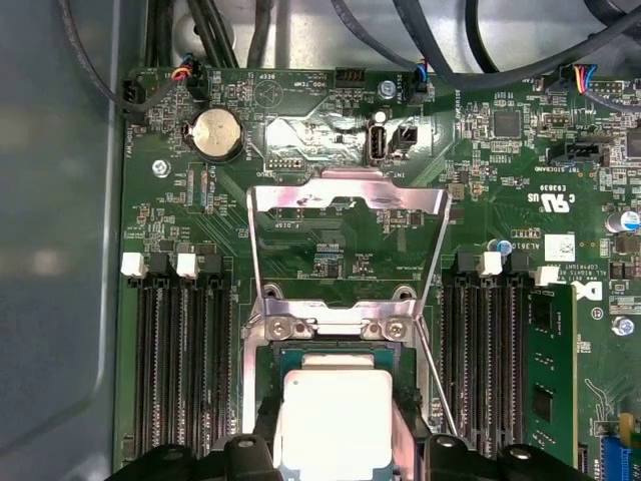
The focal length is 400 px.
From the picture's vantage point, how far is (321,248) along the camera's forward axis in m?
0.17

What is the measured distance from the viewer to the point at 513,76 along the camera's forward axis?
0.536 feet

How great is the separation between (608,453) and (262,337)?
15.1cm

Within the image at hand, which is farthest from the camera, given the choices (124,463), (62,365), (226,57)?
(226,57)

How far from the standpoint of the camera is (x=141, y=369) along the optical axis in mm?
162

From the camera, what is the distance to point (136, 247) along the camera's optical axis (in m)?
0.17

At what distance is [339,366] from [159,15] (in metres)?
0.18

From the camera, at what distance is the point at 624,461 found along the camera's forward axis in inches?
6.16

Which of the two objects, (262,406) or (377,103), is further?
(377,103)

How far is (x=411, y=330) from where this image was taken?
0.532 feet

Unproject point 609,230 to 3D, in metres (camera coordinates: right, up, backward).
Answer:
(0.126, 0.006, -0.170)

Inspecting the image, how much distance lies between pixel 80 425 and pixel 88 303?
0.146 feet

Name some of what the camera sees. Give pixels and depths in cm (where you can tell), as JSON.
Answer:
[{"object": "load plate", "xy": [346, 193]}, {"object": "cpu", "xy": [337, 417], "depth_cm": 14.8}, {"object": "lever", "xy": [436, 380], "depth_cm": 14.8}]

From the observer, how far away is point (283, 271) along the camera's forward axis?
16.7cm

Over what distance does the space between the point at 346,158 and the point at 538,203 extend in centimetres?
8.5

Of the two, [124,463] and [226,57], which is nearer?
[124,463]

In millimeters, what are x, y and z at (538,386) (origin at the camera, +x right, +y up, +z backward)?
(85, -54, -152)

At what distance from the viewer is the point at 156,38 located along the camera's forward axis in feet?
0.61
